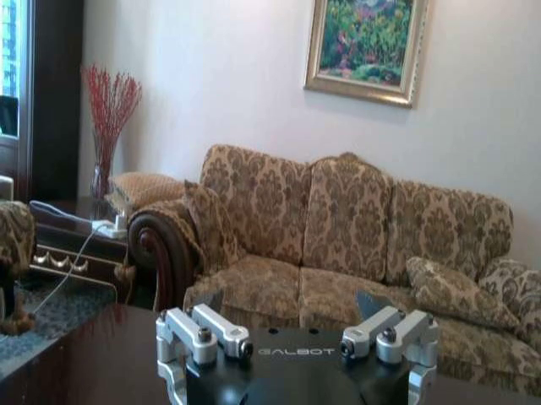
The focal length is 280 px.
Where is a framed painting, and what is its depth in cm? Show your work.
Location: (365, 42)
Endpoints: (311, 40), (419, 54)
Size in the image = sqrt((419 - 311)^2 + (54 - 40)^2) = 109 px
True size: about 75.9 cm
Distance from the camera = focal length * true size / size in the image = 280 * 75.9 / 109 = 195.0 cm
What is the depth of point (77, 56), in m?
2.081
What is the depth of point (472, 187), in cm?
196.1
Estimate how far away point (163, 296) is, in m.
1.263
